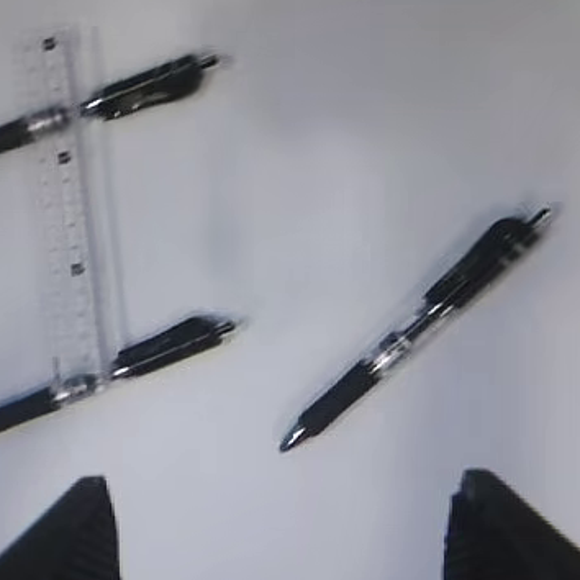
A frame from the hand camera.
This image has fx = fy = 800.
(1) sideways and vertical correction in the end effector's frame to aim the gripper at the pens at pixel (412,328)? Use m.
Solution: It's 0.059 m right and 0.061 m down in the gripper's frame.
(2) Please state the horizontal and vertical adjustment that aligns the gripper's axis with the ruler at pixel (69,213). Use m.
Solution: Go 0.089 m left and 0.032 m down.
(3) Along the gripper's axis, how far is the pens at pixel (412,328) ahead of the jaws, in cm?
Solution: The pens at pixel (412,328) is 19.3 cm ahead.
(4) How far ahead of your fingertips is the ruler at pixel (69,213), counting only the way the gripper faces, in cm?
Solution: Roughly 26.0 cm ahead of the tips.
